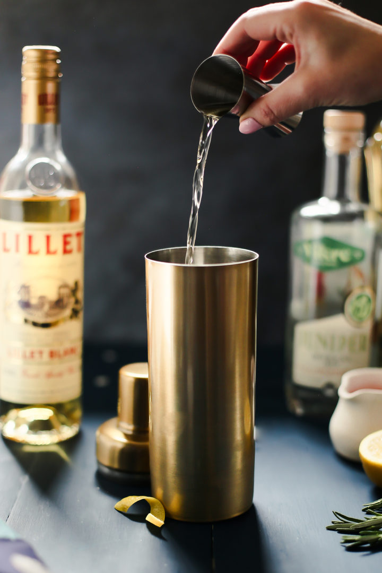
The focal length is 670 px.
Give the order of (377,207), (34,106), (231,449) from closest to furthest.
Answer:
(231,449) < (34,106) < (377,207)

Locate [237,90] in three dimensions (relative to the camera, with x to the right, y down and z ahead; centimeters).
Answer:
(5, -20, 70)

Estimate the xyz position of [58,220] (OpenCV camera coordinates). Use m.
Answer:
(-0.16, -0.08, 0.83)

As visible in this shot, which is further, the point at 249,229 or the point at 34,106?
the point at 249,229

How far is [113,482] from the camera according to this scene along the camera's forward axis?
746mm

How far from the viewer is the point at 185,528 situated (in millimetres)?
646

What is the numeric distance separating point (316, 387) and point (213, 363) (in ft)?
1.25

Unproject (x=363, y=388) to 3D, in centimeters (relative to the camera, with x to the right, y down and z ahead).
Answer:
(21, 12, 83)

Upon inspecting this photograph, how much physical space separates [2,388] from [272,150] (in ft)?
2.00

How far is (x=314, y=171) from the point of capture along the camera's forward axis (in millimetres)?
1172

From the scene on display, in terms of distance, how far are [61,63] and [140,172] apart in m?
0.22

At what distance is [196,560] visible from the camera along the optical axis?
60 centimetres

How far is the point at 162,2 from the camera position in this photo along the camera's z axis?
112 cm

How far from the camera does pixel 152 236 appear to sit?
1198 millimetres

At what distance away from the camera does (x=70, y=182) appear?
0.86 m

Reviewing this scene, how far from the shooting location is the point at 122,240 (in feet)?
3.95

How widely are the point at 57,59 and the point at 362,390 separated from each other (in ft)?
1.76

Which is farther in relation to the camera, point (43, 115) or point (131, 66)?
point (131, 66)

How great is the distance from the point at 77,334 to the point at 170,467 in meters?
0.27

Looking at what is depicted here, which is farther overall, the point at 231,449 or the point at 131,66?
the point at 131,66

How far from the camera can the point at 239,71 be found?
0.68 meters

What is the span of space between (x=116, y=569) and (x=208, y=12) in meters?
0.88

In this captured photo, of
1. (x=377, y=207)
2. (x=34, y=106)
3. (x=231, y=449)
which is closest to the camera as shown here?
(x=231, y=449)
